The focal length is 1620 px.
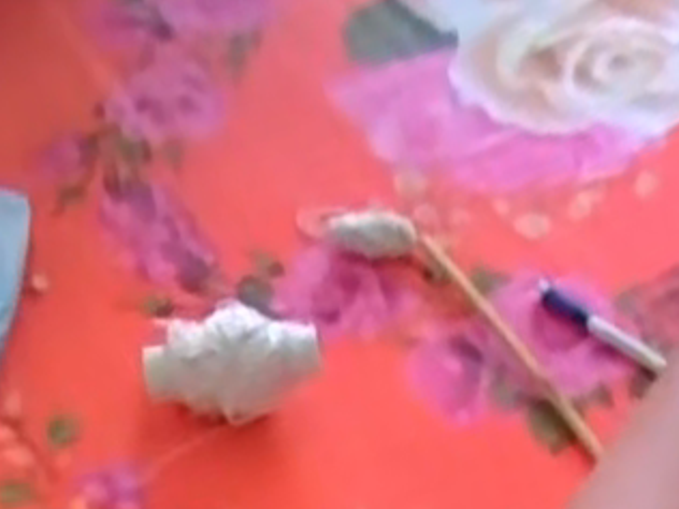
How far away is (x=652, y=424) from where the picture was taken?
413mm

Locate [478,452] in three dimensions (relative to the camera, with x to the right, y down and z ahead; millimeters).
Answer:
(91, 130, 1070)

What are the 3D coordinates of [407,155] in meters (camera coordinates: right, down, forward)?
(0.054, -0.078, 1.278)

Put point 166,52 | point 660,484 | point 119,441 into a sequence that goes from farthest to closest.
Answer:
point 166,52
point 119,441
point 660,484

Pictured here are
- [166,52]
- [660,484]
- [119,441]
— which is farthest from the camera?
[166,52]

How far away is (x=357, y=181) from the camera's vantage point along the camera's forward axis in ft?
4.719

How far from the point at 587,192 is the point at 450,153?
0.116 metres

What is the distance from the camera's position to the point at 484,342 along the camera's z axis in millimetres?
1095

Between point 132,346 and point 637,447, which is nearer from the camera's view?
point 637,447

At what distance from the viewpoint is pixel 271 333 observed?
1003mm

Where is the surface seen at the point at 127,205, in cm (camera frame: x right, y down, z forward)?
(-15.8, -3.7, 120.5)

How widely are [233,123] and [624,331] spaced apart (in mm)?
397

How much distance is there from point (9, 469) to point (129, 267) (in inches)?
8.07

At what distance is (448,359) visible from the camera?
3.546ft

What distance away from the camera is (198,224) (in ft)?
4.034

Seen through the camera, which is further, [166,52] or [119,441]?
[166,52]

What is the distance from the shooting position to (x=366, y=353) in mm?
1099

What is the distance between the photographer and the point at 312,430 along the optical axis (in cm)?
103.7

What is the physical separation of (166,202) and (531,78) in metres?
0.363

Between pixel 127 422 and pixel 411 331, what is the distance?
206 millimetres

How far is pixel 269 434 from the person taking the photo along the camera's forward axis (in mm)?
1020

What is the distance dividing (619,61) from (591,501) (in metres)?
1.054
